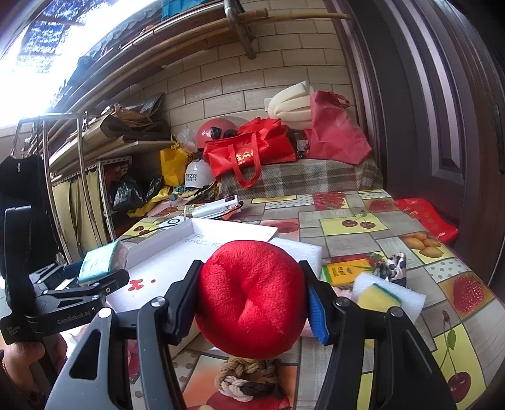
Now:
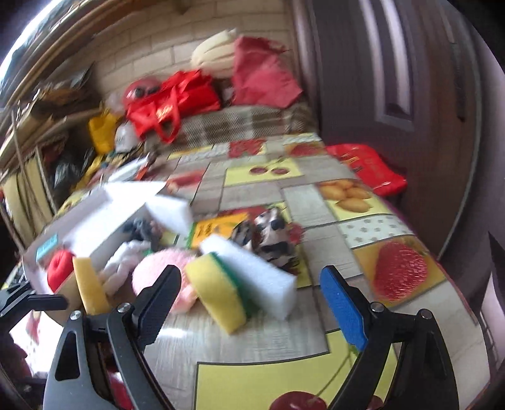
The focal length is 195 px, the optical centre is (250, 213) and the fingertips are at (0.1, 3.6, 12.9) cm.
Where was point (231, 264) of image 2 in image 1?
[389, 291]
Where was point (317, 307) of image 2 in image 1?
[425, 322]
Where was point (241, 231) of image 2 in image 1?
[383, 269]
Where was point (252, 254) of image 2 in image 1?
[396, 284]
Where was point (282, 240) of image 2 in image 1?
[404, 275]
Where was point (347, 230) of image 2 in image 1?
[431, 270]
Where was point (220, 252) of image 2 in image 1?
[379, 283]
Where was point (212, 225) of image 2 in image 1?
[343, 268]
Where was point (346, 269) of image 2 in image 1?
[436, 296]
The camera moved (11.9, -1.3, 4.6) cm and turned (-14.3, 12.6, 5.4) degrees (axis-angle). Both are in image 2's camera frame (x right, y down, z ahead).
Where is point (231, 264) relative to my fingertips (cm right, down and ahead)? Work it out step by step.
Same point in image 1: (389, 291)
Lens distortion: too large to triangulate
Depth by eye ≈ 14.1 cm
Right of the camera = (x − centre x) × depth ÷ focal length = (231 − 250) × 14.1 ÷ 195 = -1.4 cm
Down from the camera = (y − centre y) × depth ÷ focal length = (264 − 213) × 14.1 ÷ 195 = 3.7 cm
Offset = (right, down, depth) − fingertips = (-1.4, 3.7, 14.1) − (0.1, 3.6, 12.9) = (-1.5, 0.1, 1.2) cm
Between the fingers? maybe
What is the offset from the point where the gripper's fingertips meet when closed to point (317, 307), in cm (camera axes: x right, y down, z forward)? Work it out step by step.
Same point in image 1: (425, 322)
Lens distortion: too large to triangulate
Depth by eye ≈ 14.9 cm
Right of the camera ≈ 5.9 cm
Down from the camera ≈ 8.2 cm
Offset = (right, down, depth) − fingertips = (5.9, 8.2, 14.9) − (0.1, 3.6, 12.9) = (5.8, 4.6, 2.0) cm
Between the fingers? no
